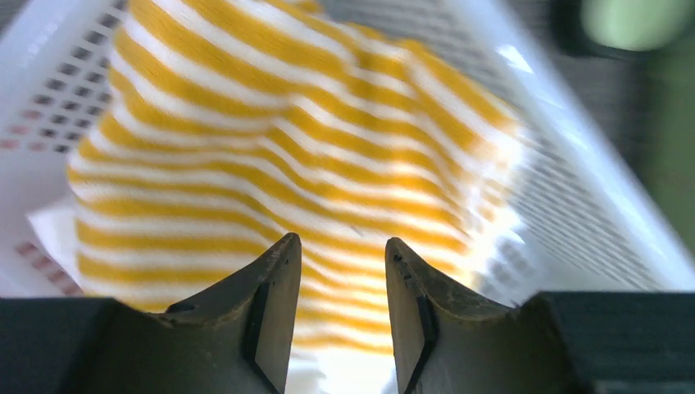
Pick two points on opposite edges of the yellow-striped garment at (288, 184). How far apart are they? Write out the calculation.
Real size ≈ 24.6 cm
Edge pixels: (105, 113), (483, 260)
Size in pixels = √((483 − 105)² + (260 − 113)²) = 406 px
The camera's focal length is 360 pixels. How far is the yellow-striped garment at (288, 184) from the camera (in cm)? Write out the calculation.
Depth = focal length × real size ÷ size in pixels = 360 × 24.6 ÷ 406 = 21.8 cm
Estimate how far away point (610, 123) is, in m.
0.248
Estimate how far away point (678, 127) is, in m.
0.231
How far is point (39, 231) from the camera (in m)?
0.177
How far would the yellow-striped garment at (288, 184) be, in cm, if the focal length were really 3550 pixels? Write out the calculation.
Depth = focal length × real size ÷ size in pixels = 3550 × 24.6 ÷ 406 = 215.1 cm
